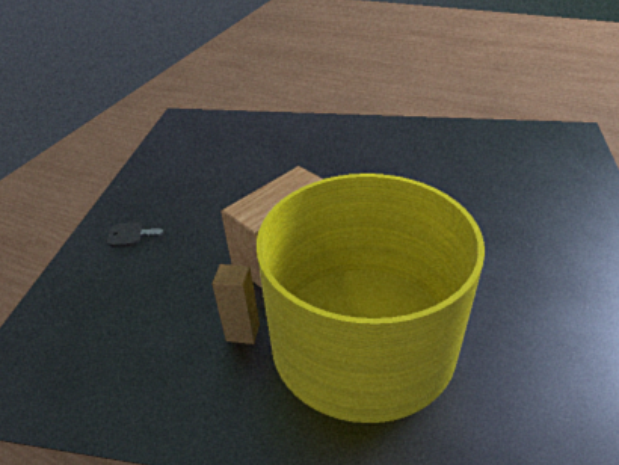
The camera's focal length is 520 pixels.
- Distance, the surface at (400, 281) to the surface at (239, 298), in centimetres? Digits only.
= 13
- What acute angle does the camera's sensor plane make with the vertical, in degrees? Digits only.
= 40
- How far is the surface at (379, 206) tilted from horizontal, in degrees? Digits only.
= 90
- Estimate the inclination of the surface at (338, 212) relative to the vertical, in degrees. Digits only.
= 0
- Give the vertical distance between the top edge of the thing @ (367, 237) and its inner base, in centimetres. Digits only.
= 9
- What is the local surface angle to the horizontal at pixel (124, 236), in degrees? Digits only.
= 2
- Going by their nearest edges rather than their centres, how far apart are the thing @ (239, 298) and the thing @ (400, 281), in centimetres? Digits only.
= 1
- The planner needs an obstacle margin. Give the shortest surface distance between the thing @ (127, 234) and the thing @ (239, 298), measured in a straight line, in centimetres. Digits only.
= 12
